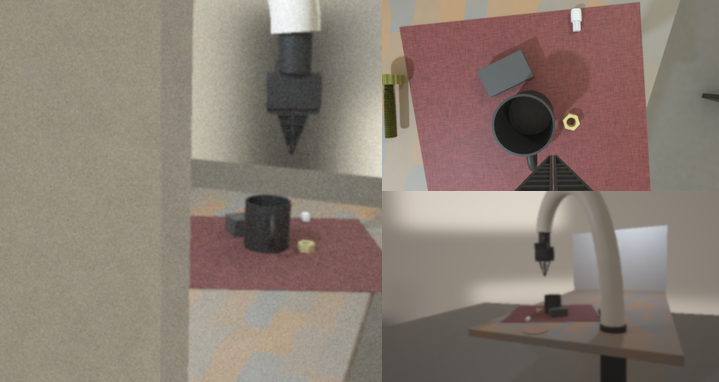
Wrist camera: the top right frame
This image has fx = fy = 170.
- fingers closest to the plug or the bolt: plug
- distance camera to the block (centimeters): 25.9
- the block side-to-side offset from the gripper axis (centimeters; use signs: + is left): +7.1
